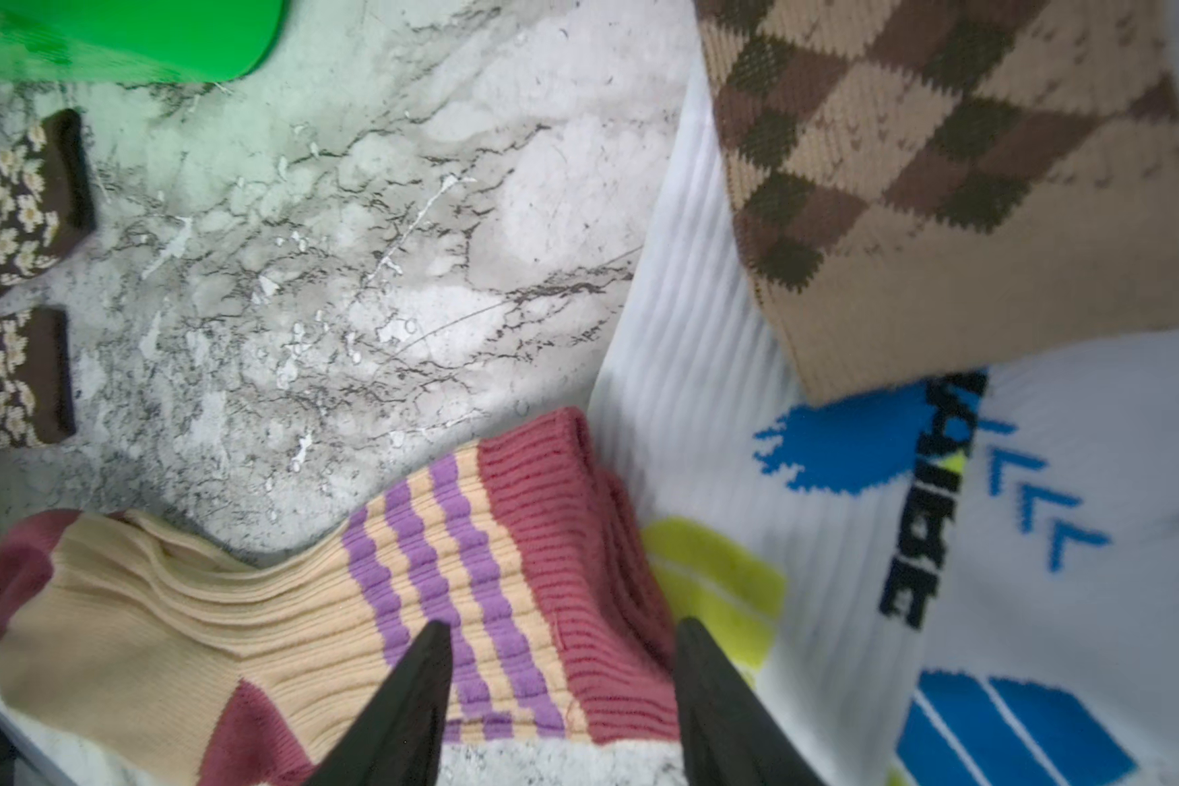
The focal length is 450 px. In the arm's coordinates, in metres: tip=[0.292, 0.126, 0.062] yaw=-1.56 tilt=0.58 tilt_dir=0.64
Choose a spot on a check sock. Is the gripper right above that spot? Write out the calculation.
Check sock: pixel (209, 664)
Going straight down, the gripper lands at: (606, 590)
Error right in the image: about -0.190 m
Error up in the image: about -0.066 m
Image right, in the arm's axes = (cos(yaw), sin(yaw)) = (cos(-1.56), sin(-1.56)) = (0.011, -1.000)
Image up, in the arm's axes = (-sin(yaw), cos(yaw)) = (1.000, 0.011)
Move = error right * image right + error up * image up = -0.190 * (0.011, -1.000) + (-0.066) * (1.000, 0.011) = (-0.068, 0.189) m
Target = tip + move = (0.292, 0.126) + (-0.068, 0.189) = (0.224, 0.315) m
Distance to move = sqrt((-0.068)^2 + 0.189^2) = 0.201 m
Lined up (within 0.02 m)? 0.201 >= 0.02, so no
